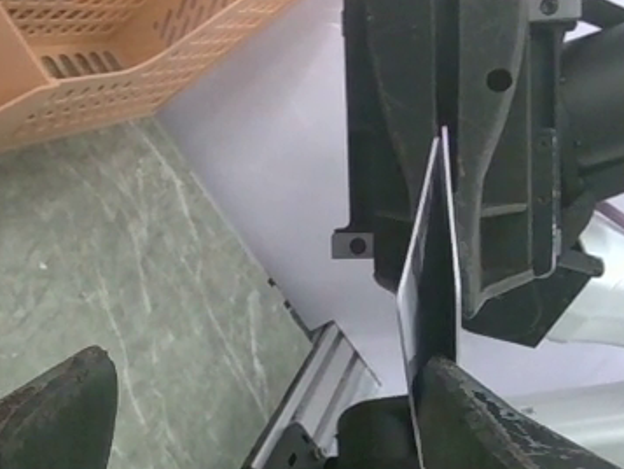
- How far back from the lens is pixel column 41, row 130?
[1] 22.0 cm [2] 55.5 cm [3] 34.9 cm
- 2
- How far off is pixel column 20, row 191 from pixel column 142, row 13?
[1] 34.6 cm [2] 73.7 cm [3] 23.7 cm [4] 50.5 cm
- 3
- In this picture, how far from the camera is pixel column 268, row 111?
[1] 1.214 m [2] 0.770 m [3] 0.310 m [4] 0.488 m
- 2
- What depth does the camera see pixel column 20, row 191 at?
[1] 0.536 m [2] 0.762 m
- 1
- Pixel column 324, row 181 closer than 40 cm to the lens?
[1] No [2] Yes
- 1
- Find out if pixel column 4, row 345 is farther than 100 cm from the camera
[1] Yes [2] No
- 2
